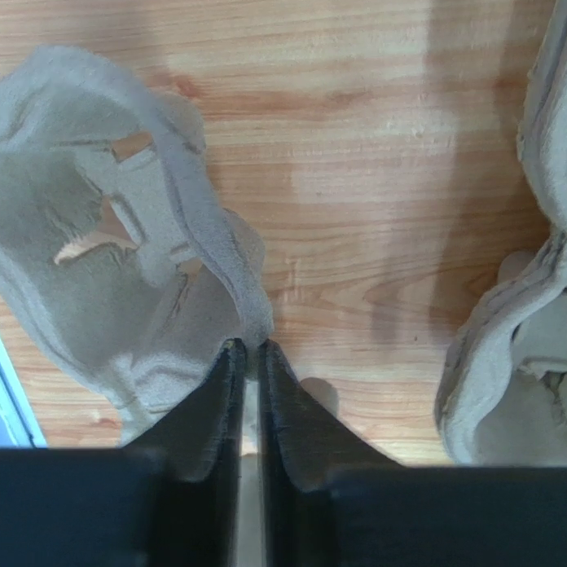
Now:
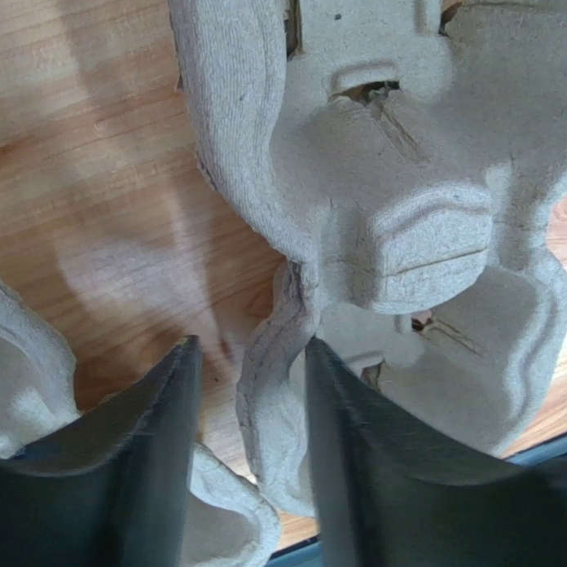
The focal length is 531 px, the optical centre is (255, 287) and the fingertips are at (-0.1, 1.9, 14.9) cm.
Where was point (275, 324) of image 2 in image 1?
[521, 283]
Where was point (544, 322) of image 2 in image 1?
out of view
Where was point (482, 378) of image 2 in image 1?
out of view
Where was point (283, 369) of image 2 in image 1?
[515, 321]
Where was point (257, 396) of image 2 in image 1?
[482, 338]
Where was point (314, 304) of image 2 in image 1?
[563, 275]
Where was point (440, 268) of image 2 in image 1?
out of view
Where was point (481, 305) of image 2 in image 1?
out of view
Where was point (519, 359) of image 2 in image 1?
out of view
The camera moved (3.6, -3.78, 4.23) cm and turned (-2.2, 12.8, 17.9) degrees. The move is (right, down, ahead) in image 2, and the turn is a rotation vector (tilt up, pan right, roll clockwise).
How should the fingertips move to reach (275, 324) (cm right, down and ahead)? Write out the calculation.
Same point in image 1: (521, 283)
Lens distortion: small
Without the rotation = (521, 283) rotated by (2.2, -12.8, -17.9) degrees = (372, 206)
Disparity in y = 206 - 324 = -118 px
Pixels from centre = 206 - 287 = -81 px
Depth = (focal length × move down - pixels from centre × move ahead) / disparity = (531 × (-3.78) - (-81) × 4.23) / (-118) = (-2007.18 - (-342.63)) / (-118) = -1664.55 / (-118) = 14.1 cm
Right of the camera = (x - centre x) × depth / focal length = (275 - 255) × 14.1 / 531 = 0.5 cm
Down from the camera = (y - centre y) × depth / focal length = (324 - 287) × 14.1 / 531 = 1.0 cm
Offset = (right, down, depth) - fingertips = (0.5, 1.0, 14.1) - (-0.1, 1.9, 14.9) = (0.6, -0.9, -0.8) cm
Is that point where the fingertips would close? maybe
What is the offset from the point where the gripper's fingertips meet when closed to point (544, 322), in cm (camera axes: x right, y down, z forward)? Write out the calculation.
Same point in image 1: out of view, so can't triangulate
Estimated depth ≈ 16.2 cm
Right of the camera = (x - centre x) × depth / focal length = (544 - 255) × 16.2 / 531 = 8.8 cm
Down from the camera = (y - centre y) × depth / focal length = (322 - 287) × 16.2 / 531 = 1.1 cm
Offset = (right, down, depth) - fingertips = (8.8, 1.1, 16.2) - (-0.1, 1.9, 14.9) = (8.9, -0.8, 1.3) cm
Is that point where the fingertips would close? no
